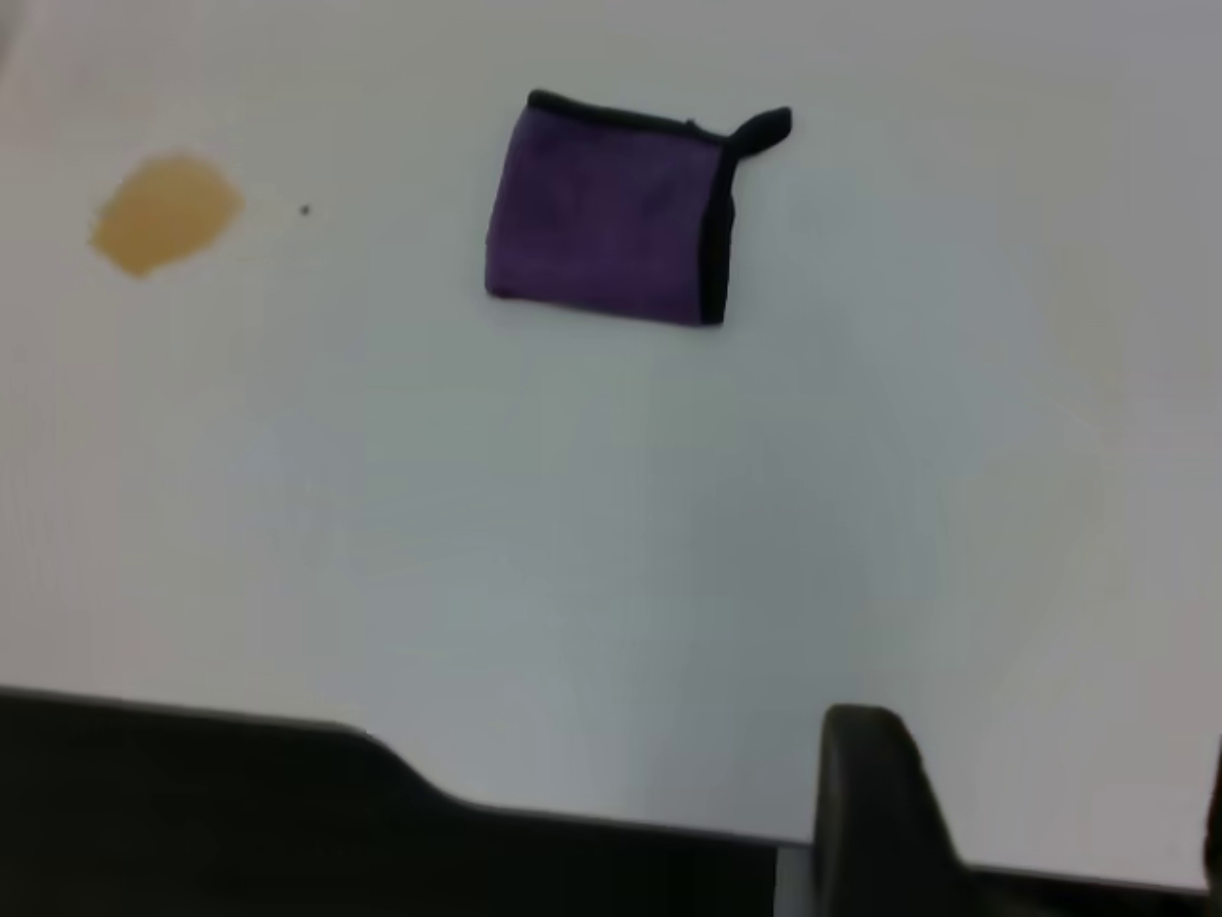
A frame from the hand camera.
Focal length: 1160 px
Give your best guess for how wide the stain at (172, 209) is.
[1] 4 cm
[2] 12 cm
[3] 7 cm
3
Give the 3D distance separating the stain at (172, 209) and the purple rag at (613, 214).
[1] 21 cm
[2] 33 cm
1
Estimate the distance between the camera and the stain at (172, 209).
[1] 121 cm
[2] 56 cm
2
